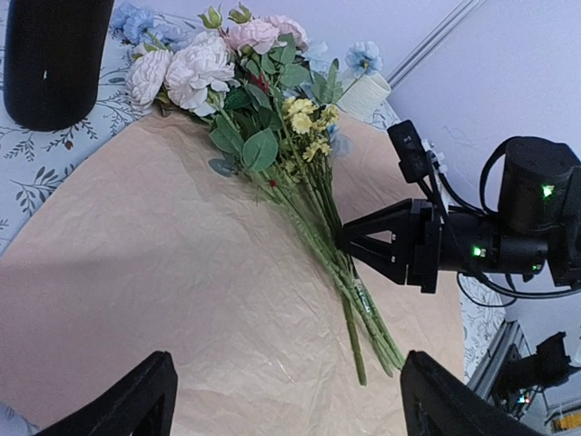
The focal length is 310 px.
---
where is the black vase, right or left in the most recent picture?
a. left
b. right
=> a
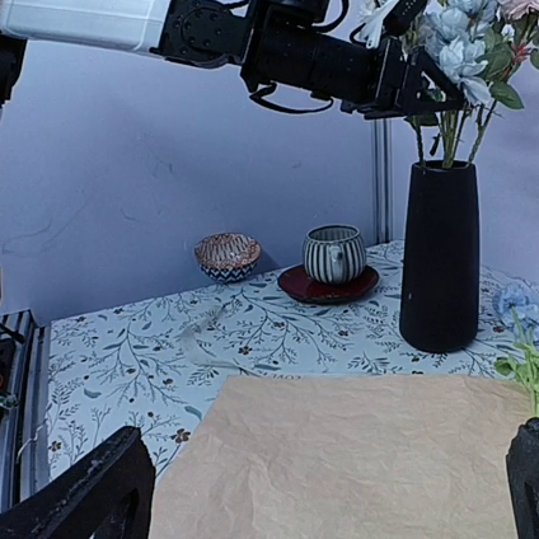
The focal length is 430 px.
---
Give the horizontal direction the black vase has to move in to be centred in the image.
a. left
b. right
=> a
